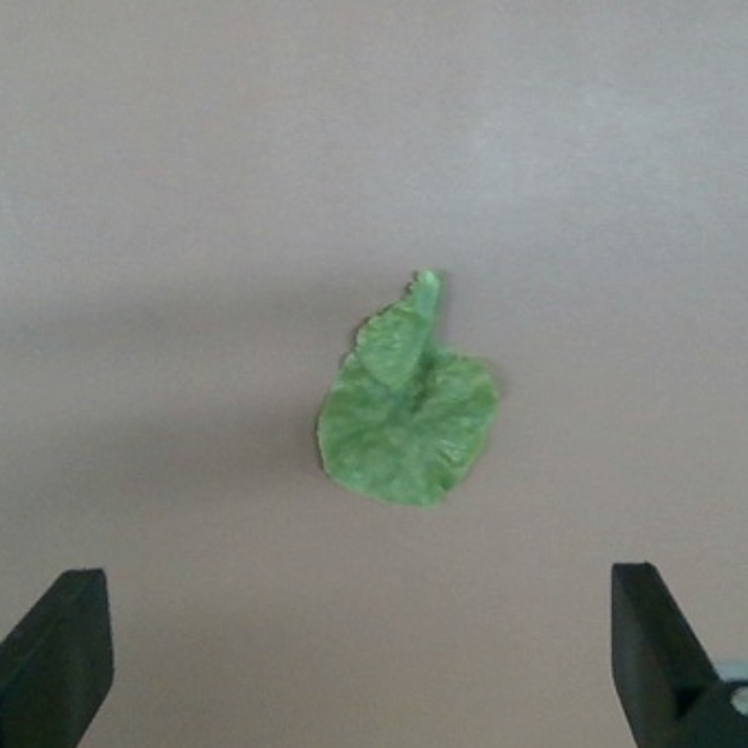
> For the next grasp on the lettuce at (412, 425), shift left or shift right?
right
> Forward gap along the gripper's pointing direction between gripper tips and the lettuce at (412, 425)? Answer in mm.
365
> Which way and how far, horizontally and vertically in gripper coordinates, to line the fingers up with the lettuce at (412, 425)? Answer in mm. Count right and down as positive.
(10, 82)
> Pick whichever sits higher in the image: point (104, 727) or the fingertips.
the fingertips
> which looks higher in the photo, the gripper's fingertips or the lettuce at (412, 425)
the lettuce at (412, 425)
